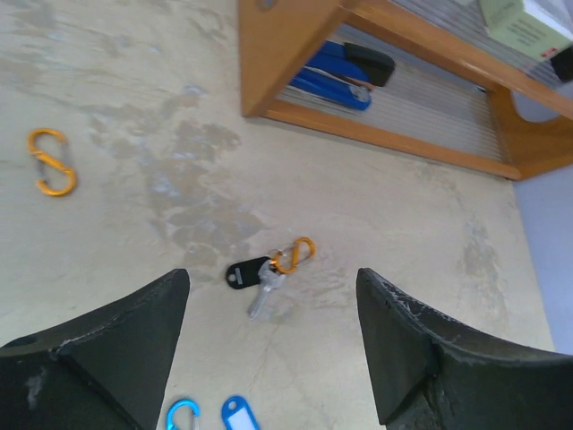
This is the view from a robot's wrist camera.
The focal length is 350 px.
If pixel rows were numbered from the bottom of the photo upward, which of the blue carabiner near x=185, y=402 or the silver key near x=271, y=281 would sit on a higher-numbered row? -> the silver key
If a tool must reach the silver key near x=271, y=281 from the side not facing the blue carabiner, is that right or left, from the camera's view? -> right
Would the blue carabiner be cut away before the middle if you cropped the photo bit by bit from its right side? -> no
